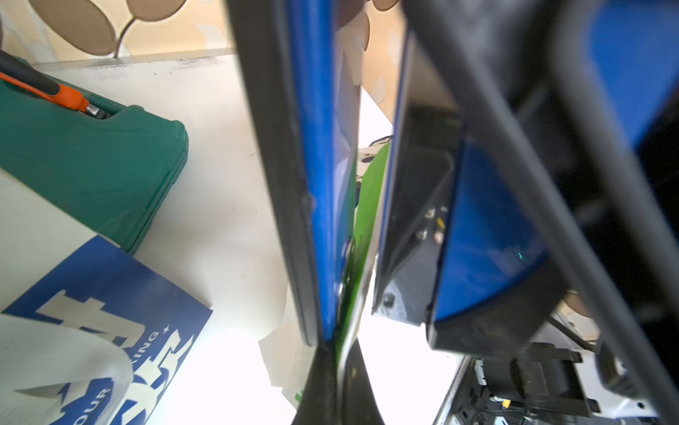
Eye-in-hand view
Looking at the dark green case at 92,165 and the spot at pixel 142,117, the one further back is the spot at pixel 142,117.
Seen from the camera, the spot at pixel 130,260 lies at a depth of 14 centimetres.
The spot at pixel 213,301 sits 30 centimetres from the camera.
Measured from the camera, the spot at pixel 191,63 is 43 centimetres away.
Out of the spot at pixel 534,369 and the spot at pixel 209,57, the one further from the camera is the spot at pixel 209,57.
Judging by eye, the spot at pixel 152,77 is 39 centimetres from the camera.
In the real scene, the spot at pixel 152,77 and the dark green case at 92,165 are separated by 22 centimetres, point to point.
